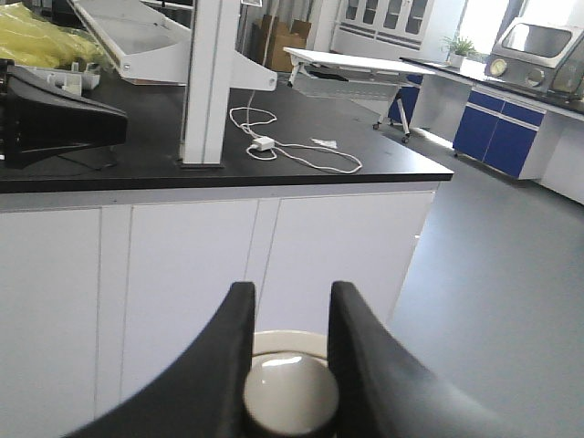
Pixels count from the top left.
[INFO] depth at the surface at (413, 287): 2142 mm
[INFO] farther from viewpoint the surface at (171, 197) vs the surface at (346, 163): the surface at (346, 163)
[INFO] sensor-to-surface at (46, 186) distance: 778 mm
